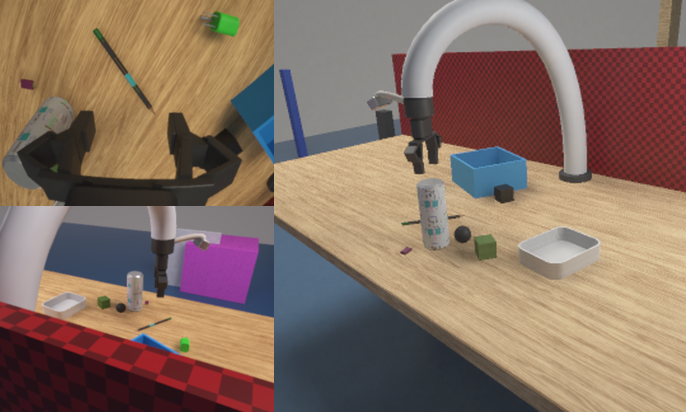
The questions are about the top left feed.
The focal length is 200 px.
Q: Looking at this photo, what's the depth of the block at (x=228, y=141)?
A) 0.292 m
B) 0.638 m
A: A)
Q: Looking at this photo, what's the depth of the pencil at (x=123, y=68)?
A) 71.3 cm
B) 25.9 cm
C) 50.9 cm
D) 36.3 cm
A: B)
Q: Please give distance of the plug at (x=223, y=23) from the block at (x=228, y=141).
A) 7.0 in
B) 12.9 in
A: A)
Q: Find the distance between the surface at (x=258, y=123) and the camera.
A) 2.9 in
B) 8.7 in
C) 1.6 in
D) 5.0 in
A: B)
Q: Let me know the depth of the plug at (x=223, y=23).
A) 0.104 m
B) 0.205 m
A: B)
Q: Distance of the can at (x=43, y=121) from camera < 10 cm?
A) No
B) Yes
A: A)
